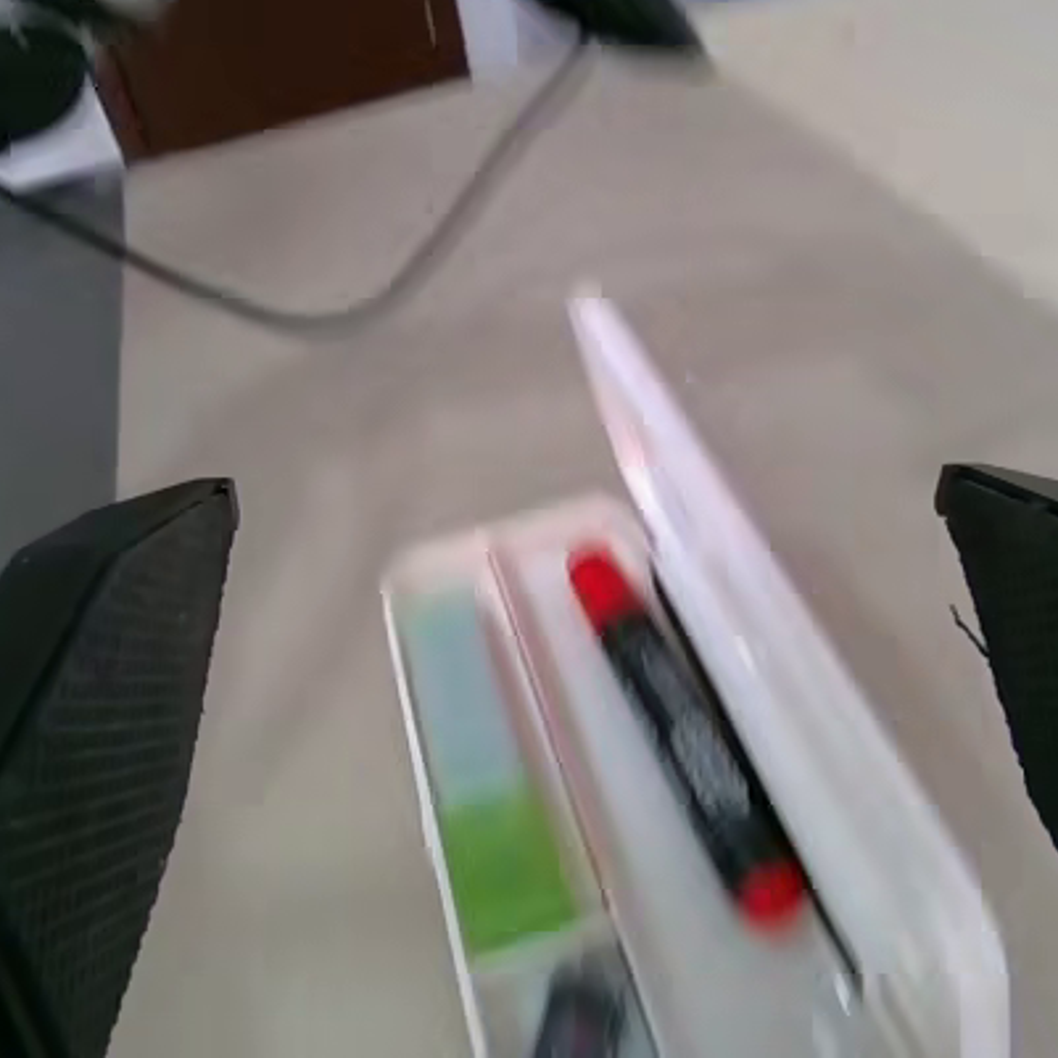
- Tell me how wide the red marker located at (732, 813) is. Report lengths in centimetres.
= 2.0
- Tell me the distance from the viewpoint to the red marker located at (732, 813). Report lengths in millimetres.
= 260
